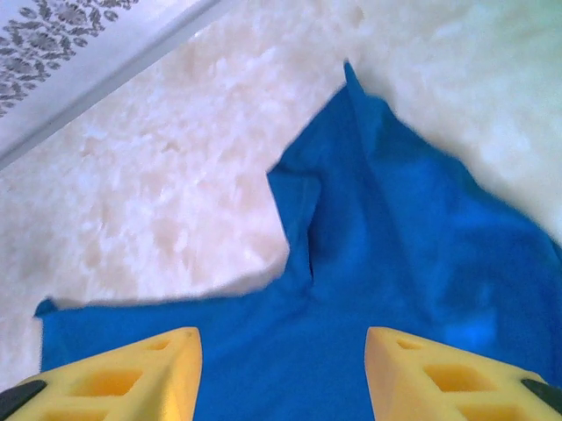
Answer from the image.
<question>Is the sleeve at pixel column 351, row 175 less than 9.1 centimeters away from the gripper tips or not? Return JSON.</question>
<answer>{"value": false}</answer>
